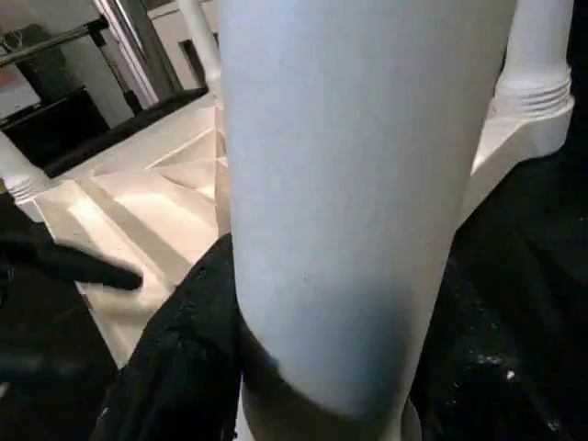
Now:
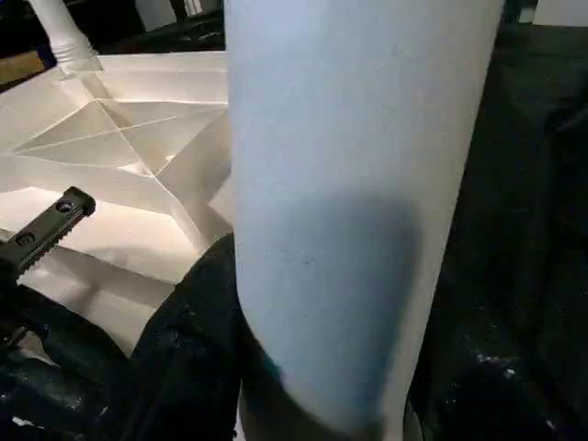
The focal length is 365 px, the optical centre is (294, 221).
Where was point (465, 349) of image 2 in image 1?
on the gripper
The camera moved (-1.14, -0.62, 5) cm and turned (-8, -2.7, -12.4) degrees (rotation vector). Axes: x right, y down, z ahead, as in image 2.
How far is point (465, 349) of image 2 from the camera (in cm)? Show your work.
Same point in image 1: it moves with the camera, so can't triangulate
Estimated depth ≈ 6.5 cm
